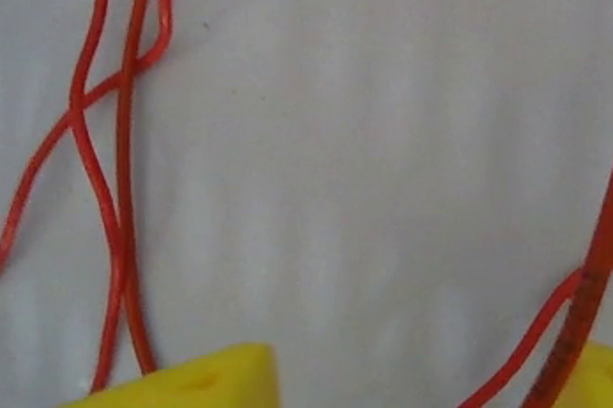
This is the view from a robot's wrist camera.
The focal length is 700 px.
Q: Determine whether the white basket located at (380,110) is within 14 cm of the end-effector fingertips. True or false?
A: True
